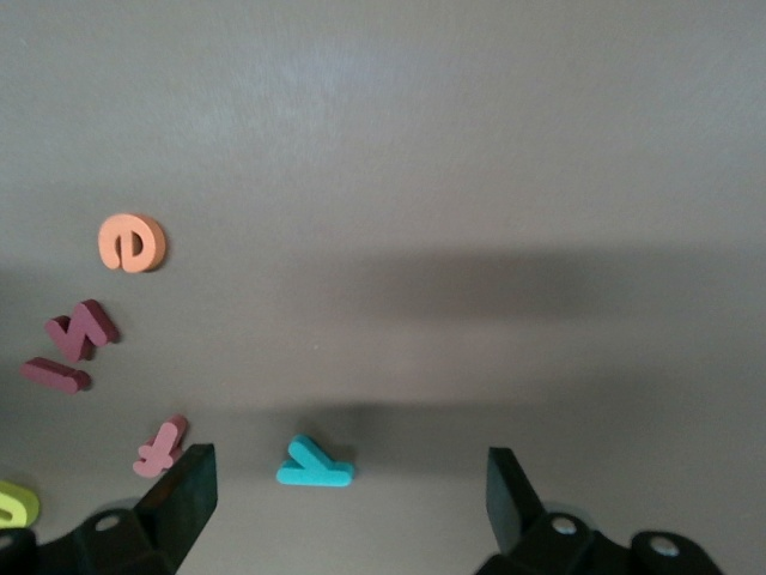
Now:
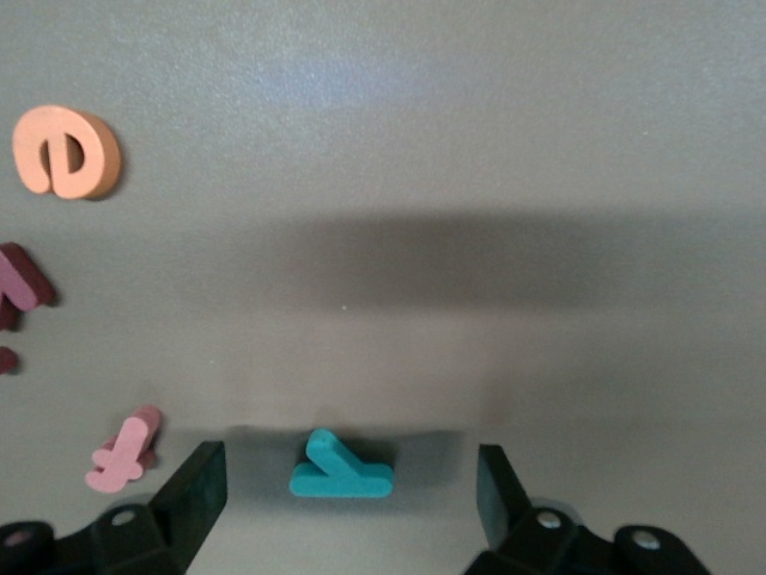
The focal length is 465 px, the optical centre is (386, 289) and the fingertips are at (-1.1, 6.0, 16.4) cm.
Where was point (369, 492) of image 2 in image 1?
[334, 482]
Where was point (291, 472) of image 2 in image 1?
[280, 464]
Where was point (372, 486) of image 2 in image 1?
[337, 478]
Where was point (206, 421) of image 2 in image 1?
[220, 424]
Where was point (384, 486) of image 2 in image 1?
[346, 478]
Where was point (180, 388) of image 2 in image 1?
[202, 401]
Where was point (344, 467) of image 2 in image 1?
[316, 463]
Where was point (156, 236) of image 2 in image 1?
[190, 293]
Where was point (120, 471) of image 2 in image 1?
[157, 461]
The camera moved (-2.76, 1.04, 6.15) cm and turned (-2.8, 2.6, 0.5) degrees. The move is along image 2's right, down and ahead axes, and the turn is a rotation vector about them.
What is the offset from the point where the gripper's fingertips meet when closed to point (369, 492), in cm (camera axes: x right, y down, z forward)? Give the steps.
Same point in image 1: (334, 482)
Lens distortion: small
Without the rotation = (334, 482) rotated by (2.8, -2.6, -0.5) degrees = (315, 457)
Disparity in x = 315 - 369 = -54 px
Pixels from centre = 315 - 386 = -71 px
Depth = (focal length × move right - pixels from centre × move ahead) / disparity = (465 × (-2.76) - (-71) × 6.15) / (-54) = (-1283.4 - (-436.65)) / (-54) = -846.75 / (-54) = 15.7 cm
Right of the camera = (x - centre x) × depth / focal length = (369 - 386) × 15.7 / 465 = -0.6 cm
Down from the camera = (y - centre y) × depth / focal length = (492 - 289) × 15.7 / 465 = 6.9 cm
From the fingertips = (right, down, depth) - fingertips = (-0.6, 6.9, 15.7) - (-1.1, 6.0, 16.4) = (0.5, 0.9, -0.7) cm
Between the fingers? yes
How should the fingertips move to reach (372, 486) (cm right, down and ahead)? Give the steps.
Same point in image 1: (337, 478)
Lens distortion: small
Without the rotation = (337, 478) rotated by (2.8, -2.6, -0.5) degrees = (318, 454)
Disparity in x = 318 - 372 = -54 px
Pixels from centre = 318 - 386 = -68 px
Depth = (focal length × move right - pixels from centre × move ahead) / disparity = (465 × (-2.76) - (-68) × 6.15) / (-54) = (-1283.4 - (-418.2)) / (-54) = -865.2 / (-54) = 16.0 cm
Right of the camera = (x - centre x) × depth / focal length = (372 - 386) × 16.0 / 465 = -0.5 cm
Down from the camera = (y - centre y) × depth / focal length = (486 - 289) × 16.0 / 465 = 6.8 cm
From the fingertips = (right, down, depth) - fingertips = (-0.5, 6.8, 16.0) - (-1.1, 6.0, 16.4) = (0.6, 0.8, -0.4) cm
Between the fingers? yes
